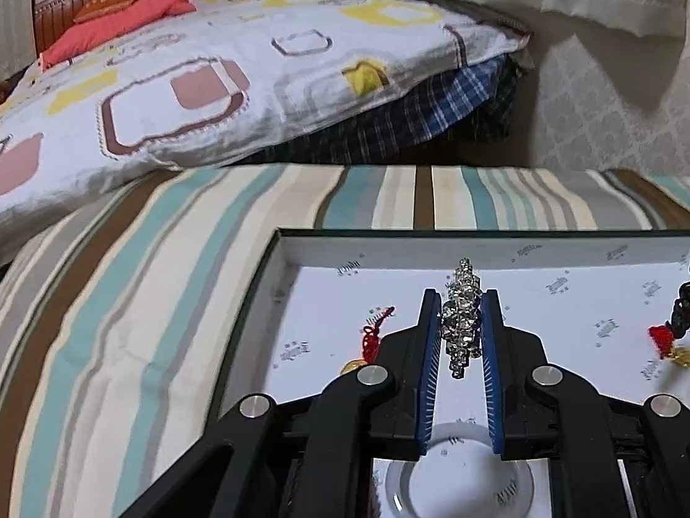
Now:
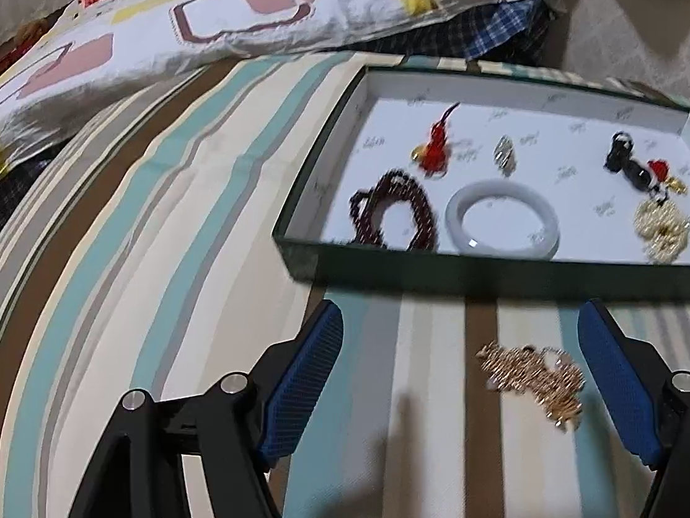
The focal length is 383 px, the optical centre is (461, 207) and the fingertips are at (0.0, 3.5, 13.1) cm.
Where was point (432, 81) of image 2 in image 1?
[365, 245]
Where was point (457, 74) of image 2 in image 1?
[397, 235]
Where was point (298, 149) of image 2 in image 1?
[206, 368]
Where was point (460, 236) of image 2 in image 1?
[407, 514]
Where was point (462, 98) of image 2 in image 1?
[406, 261]
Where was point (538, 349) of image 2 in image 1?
out of view
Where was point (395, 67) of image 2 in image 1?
[318, 223]
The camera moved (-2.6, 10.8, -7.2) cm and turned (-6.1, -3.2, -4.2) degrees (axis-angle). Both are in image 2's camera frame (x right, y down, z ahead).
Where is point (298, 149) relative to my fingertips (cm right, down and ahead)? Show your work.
In image 1: (206, 368)
Lens distortion: too large to triangulate
Depth by eye ≈ 27.7 cm
Right of the camera ≈ -12.7 cm
Down from the camera ≈ -4.5 cm
From the fingertips = (right, down, depth) − fingertips = (-12.7, -4.5, 27.7) − (0.0, 3.5, 13.1) = (-12.7, -8.0, 14.6) cm
Between the fingers? no
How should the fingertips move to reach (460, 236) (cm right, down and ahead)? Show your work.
In image 1: (407, 514)
Lens distortion: too large to triangulate
Depth by eye ≈ 22.2 cm
Right of the camera = (x − centre x) × depth ÷ focal length = (460 − 461) × 22.2 ÷ 383 = -0.1 cm
Down from the camera = (y − centre y) × depth ÷ focal length = (236 − 207) × 22.2 ÷ 383 = 1.7 cm
From the fingertips = (right, down, depth) − fingertips = (-0.1, 1.7, 22.2) − (0.0, 3.5, 13.1) = (-0.1, -1.8, 9.1) cm
Between the fingers? no
